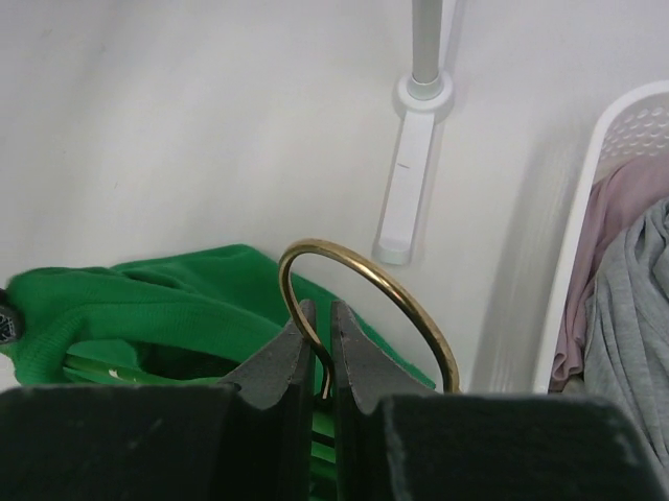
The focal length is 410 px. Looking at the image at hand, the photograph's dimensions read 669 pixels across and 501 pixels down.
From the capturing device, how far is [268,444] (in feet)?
0.140

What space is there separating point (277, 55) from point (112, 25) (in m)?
0.233

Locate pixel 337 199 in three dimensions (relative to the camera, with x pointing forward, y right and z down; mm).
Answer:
(411, 3, -54)

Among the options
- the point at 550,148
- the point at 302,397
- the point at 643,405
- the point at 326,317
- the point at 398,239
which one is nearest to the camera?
the point at 302,397

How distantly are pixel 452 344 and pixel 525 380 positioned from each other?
0.215 ft

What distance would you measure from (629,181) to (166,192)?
43.5 centimetres

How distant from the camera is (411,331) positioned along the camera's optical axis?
0.365 metres

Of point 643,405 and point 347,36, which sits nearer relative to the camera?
point 643,405

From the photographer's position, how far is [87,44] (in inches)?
20.31

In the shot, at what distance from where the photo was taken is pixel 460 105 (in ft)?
1.398

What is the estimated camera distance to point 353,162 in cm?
42.1

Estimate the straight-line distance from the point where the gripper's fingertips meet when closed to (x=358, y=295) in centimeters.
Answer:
23.3

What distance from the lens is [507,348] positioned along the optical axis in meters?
0.351

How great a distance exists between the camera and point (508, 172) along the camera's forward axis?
398 mm

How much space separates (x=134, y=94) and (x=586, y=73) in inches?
19.85

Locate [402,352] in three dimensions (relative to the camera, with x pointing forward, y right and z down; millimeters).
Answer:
(361, 60, 87)

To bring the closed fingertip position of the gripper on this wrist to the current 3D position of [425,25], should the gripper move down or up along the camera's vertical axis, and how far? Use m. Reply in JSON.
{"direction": "up", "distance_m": 0.205}

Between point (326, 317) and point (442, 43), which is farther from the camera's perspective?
point (442, 43)

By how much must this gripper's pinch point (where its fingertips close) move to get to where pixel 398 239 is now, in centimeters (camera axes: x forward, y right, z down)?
(22.1, 6.2, -3.3)

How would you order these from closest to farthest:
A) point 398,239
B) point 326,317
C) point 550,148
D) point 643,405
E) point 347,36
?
point 326,317, point 643,405, point 398,239, point 550,148, point 347,36

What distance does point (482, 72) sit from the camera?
0.435 meters

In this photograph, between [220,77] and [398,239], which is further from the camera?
[220,77]

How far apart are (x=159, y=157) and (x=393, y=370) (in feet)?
1.445

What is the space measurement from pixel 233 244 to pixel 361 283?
13.1 centimetres

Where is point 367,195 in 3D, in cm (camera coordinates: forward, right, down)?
(40.9, 3.3, -5.8)

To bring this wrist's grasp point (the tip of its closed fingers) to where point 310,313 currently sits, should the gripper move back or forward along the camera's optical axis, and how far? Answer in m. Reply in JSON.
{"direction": "back", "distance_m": 0.021}

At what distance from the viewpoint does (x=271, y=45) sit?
0.480m
